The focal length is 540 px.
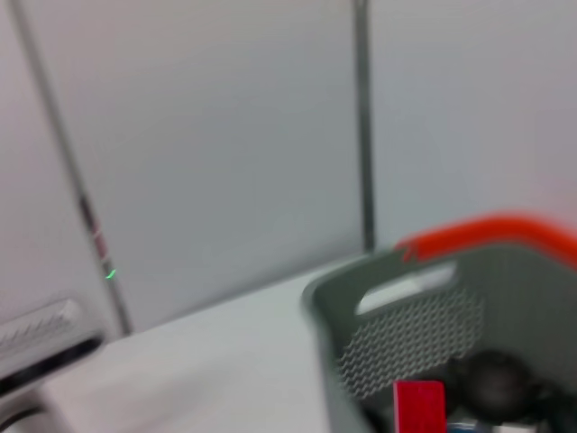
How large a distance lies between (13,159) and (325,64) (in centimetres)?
39.3

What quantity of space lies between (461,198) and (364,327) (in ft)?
0.83

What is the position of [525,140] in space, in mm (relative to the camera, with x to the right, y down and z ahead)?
(245, -84, 583)

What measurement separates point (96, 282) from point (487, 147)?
1.724 feet

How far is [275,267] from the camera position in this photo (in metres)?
0.83

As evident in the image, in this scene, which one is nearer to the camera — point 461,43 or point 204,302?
point 461,43

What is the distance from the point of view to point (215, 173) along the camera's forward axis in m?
0.72

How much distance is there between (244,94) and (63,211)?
26.7cm

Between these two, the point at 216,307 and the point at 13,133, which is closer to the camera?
the point at 13,133

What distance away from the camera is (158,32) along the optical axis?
0.62 m

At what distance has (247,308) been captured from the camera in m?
0.76

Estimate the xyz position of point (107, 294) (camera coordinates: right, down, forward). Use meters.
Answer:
(-0.254, 0.102, 0.752)

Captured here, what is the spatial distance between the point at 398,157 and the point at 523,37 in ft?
0.87

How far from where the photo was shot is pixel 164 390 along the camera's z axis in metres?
0.65

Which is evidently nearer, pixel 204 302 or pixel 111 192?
pixel 111 192

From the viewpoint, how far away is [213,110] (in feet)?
2.24

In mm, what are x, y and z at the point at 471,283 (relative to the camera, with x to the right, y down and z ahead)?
(186, 66, 571)

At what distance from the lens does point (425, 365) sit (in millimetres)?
594

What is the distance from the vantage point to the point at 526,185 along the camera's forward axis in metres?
0.59

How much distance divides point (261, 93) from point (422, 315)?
0.34m

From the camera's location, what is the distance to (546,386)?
20.29 inches
